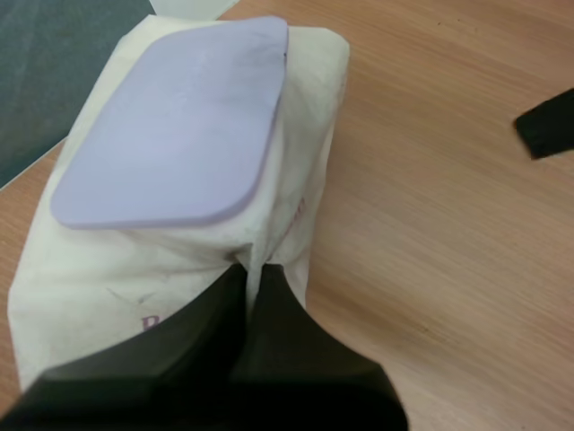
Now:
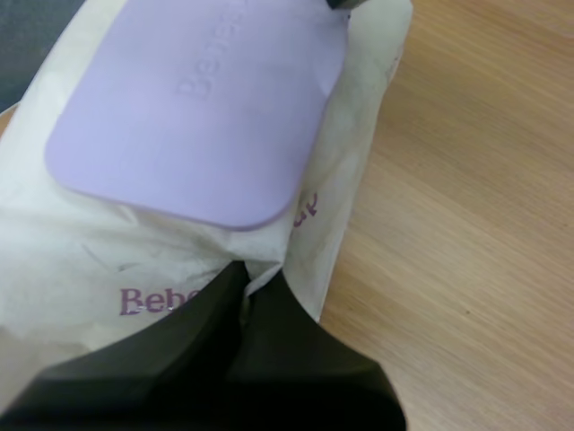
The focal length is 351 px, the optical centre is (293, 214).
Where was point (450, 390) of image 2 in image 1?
[411, 403]
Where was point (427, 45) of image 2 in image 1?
[386, 91]
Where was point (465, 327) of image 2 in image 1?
[423, 347]
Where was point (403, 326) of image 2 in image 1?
[368, 349]
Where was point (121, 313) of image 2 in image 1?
hidden
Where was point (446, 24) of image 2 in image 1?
[403, 70]
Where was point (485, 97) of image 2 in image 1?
[440, 135]
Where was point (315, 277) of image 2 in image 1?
hidden
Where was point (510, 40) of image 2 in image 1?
[462, 80]
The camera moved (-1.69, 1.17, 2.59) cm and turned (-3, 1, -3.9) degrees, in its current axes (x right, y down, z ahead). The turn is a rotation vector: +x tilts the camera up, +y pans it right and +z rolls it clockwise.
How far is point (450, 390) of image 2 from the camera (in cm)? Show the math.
Same point in image 1: (411, 403)
Lens distortion: small
With the camera's turn undone = (411, 403) rotated by (3, -1, 3.9) degrees = (389, 386)
Parallax in x = 389 - 450 = -61 px
Pixels from centre = 389 - 293 = 96 px
Depth = (focal length × move right - pixels from centre × move ahead) / parallax = (351 × (-1.69) - 96 × 2.59) / (-61) = (-593.19 - 248.64) / (-61) = -841.83 / (-61) = 13.8 cm
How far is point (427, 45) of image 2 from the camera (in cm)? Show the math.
Same point in image 1: (386, 91)
Lens distortion: small
With the camera's turn undone = (386, 91) rotated by (3, -1, 3.9) degrees = (390, 77)
Parallax in x = 390 - 427 = -37 px
Pixels from centre = 390 - 293 = 97 px
Depth = (focal length × move right - pixels from centre × move ahead) / parallax = (351 × (-1.69) - 97 × 2.59) / (-37) = (-593.19 - 251.23) / (-37) = -844.42 / (-37) = 22.8 cm
